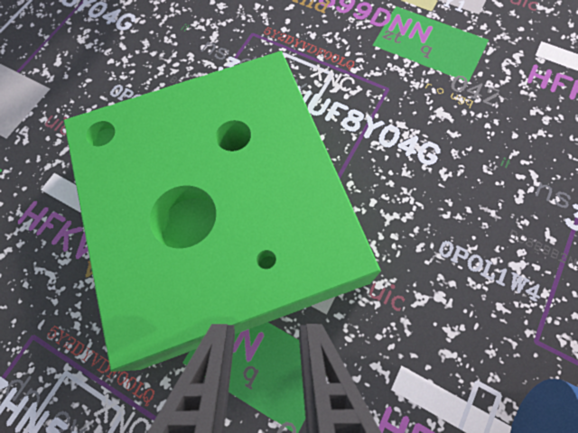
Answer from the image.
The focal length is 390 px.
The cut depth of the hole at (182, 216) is 1.2 centimetres.
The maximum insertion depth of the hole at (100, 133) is 0.5 centimetres.
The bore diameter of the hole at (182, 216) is 2.3 centimetres.
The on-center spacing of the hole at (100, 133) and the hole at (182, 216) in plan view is 4.7 centimetres.
